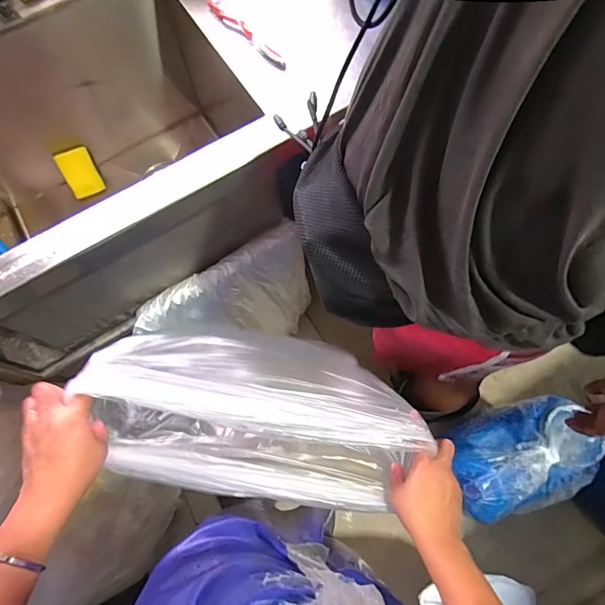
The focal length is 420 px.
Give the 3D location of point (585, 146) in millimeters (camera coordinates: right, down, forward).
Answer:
(159, -88, 239)

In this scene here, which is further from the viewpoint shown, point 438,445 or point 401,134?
point 438,445

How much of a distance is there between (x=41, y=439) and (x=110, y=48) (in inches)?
37.13

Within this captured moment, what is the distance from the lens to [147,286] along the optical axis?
2.693 ft

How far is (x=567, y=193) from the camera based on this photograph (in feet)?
0.849

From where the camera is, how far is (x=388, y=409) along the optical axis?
0.547 meters

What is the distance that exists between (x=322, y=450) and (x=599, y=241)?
0.396 meters

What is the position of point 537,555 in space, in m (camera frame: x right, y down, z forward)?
(0.682, 0.734, 1.233)

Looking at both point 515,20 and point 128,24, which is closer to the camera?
point 515,20

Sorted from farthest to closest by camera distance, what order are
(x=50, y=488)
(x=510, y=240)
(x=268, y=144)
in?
(x=268, y=144) → (x=50, y=488) → (x=510, y=240)

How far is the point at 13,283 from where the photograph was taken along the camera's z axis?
542mm

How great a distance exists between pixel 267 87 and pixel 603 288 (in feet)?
1.750

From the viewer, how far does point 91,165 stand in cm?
98.4

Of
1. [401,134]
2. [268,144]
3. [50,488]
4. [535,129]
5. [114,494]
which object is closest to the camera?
[535,129]

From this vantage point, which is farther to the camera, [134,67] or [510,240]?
[134,67]

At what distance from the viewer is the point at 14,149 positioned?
3.103ft

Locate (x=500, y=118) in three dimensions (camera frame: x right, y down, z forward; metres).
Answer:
(0.124, -0.115, 0.265)

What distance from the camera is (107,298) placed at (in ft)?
2.548

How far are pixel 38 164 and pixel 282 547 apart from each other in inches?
39.69

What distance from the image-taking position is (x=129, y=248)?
660mm

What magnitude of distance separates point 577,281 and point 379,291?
164mm

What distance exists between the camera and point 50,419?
43.6 cm

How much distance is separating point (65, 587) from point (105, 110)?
103.8cm
